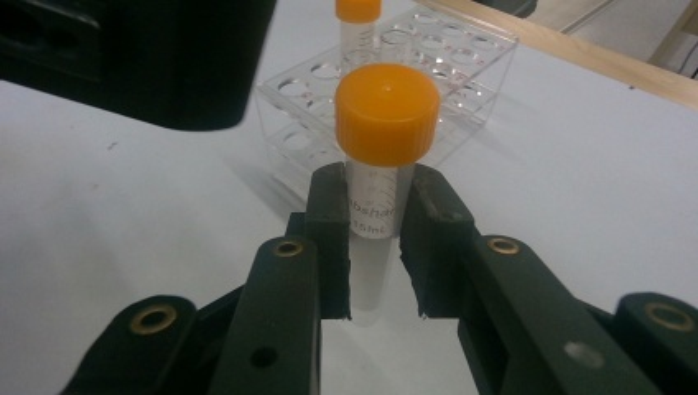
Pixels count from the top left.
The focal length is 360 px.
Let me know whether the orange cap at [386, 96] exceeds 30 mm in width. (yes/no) no
